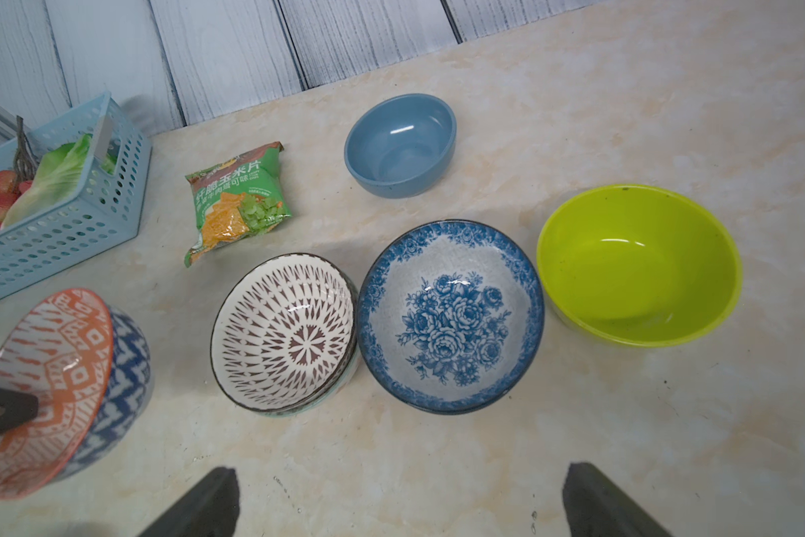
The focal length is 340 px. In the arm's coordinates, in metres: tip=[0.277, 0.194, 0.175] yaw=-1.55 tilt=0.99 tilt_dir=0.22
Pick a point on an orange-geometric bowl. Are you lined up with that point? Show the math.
Orange-geometric bowl: at (47, 377)
Going straight down, the gripper lands at: (464, 470)
Error right in the image: about -0.274 m
Error up in the image: about 0.050 m
Image right, in the arm's axes = (cos(yaw), sin(yaw)) = (cos(-1.55), sin(-1.55)) = (0.021, -1.000)
Image up, in the arm's axes = (-sin(yaw), cos(yaw)) = (1.000, 0.021)
Move = error right * image right + error up * image up = -0.274 * (0.021, -1.000) + 0.050 * (1.000, 0.021) = (0.044, 0.275) m
Goal = tip + move = (0.277, 0.194) + (0.044, 0.275) = (0.321, 0.469) m
Distance to move = sqrt(0.044^2 + 0.275^2) = 0.278 m
Lined up (within 0.02 m)? 0.278 >= 0.02, so no
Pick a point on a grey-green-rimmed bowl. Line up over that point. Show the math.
Grey-green-rimmed bowl: at (331, 384)
Going straight down, the gripper lands at: (464, 470)
Error right in the image: about -0.078 m
Error up in the image: about 0.046 m
Image right, in the arm's axes = (cos(yaw), sin(yaw)) = (cos(-1.55), sin(-1.55)) = (0.021, -1.000)
Image up, in the arm's axes = (-sin(yaw), cos(yaw)) = (1.000, 0.021)
Move = error right * image right + error up * image up = -0.078 * (0.021, -1.000) + 0.046 * (1.000, 0.021) = (0.044, 0.079) m
Goal = tip + move = (0.277, 0.194) + (0.044, 0.079) = (0.321, 0.273) m
Distance to move = sqrt(0.044^2 + 0.079^2) = 0.090 m
Already lined up (within 0.02 m)? 0.090 >= 0.02, so no
